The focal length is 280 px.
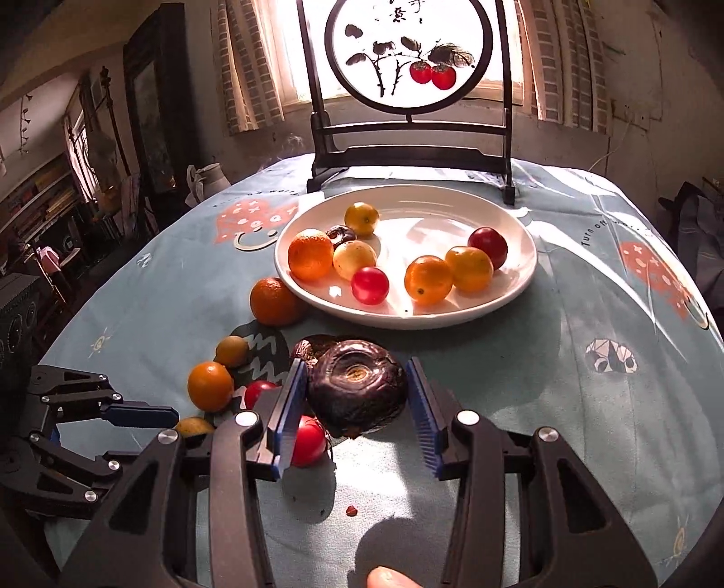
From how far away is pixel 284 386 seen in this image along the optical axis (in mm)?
97

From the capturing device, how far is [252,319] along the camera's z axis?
0.243m

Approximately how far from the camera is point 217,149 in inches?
51.23

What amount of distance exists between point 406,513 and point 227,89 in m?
1.348

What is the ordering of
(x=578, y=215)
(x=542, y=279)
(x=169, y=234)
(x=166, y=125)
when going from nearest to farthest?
(x=542, y=279) → (x=578, y=215) → (x=169, y=234) → (x=166, y=125)

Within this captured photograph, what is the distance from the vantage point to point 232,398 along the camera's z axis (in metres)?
0.183

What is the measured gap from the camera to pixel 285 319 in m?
0.220

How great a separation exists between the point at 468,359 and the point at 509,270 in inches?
4.16

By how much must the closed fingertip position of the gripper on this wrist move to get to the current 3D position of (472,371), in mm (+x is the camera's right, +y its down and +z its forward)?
(76, 16, 44)

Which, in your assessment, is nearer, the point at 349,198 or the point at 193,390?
the point at 193,390

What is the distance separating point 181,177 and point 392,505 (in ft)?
5.746

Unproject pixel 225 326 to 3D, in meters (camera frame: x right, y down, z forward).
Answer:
(-0.126, 0.030, 0.241)

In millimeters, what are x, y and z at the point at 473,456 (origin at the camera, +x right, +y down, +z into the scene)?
(30, 43, 60)

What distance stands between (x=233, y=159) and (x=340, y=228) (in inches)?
55.97

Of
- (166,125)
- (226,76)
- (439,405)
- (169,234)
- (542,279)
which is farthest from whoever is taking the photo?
(166,125)

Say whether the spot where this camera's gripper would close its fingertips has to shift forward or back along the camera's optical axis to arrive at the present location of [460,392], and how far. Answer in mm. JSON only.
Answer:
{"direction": "forward", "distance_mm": 34}

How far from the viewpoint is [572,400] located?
0.135 meters

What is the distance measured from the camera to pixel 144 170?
52.53 inches

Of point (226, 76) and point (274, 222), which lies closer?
point (274, 222)

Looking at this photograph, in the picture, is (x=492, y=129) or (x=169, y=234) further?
(x=169, y=234)

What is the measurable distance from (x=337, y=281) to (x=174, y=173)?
162.7cm

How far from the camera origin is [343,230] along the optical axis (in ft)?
0.888

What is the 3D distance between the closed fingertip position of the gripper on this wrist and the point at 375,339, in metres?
0.080

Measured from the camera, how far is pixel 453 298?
218 millimetres

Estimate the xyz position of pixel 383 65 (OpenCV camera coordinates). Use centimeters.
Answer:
(4.2, -39.5, 35.7)

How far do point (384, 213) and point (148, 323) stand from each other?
326mm

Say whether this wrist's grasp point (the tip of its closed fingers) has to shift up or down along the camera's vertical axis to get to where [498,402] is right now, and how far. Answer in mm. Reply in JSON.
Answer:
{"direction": "down", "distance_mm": 32}
